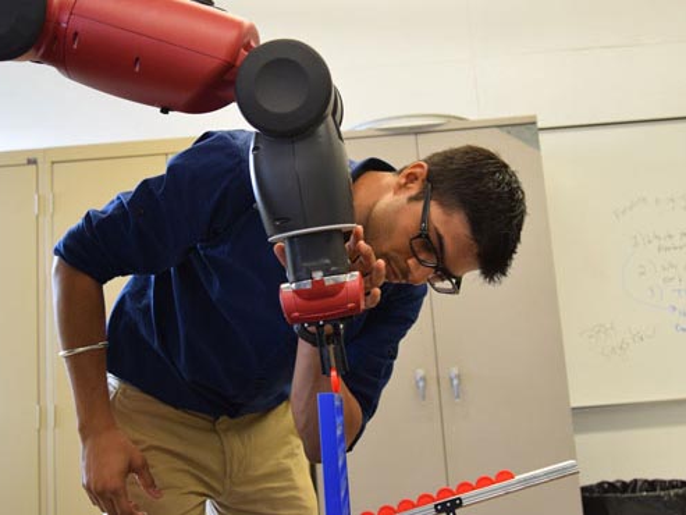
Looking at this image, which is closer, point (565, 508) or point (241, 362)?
point (241, 362)

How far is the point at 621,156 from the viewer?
272 centimetres

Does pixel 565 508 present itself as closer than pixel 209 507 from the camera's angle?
No

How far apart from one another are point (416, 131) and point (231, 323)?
4.93 feet

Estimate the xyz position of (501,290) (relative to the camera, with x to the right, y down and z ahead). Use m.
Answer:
(0.52, 0.11, 2.33)

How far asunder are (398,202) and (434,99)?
6.08ft

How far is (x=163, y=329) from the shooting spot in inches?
44.0

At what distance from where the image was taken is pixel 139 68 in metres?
0.62

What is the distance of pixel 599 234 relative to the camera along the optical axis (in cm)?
269

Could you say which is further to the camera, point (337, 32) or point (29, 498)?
point (337, 32)

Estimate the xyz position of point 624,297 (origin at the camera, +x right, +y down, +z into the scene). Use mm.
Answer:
(1064, 150, 2669)

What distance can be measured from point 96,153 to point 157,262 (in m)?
1.58

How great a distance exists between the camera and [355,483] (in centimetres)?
230

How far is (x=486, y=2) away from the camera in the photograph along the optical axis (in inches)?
113

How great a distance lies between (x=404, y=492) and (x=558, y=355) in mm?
673

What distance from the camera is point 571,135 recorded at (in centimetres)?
273

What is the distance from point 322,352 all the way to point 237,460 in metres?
0.59

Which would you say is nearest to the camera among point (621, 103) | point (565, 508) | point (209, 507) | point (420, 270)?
point (420, 270)

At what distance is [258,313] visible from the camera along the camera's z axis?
106 cm

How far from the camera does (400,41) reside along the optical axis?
113 inches

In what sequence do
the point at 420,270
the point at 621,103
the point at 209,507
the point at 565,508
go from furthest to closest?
1. the point at 621,103
2. the point at 565,508
3. the point at 209,507
4. the point at 420,270

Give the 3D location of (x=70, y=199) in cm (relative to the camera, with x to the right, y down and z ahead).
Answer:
(-94, -20, 244)

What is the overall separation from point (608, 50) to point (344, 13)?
3.53ft
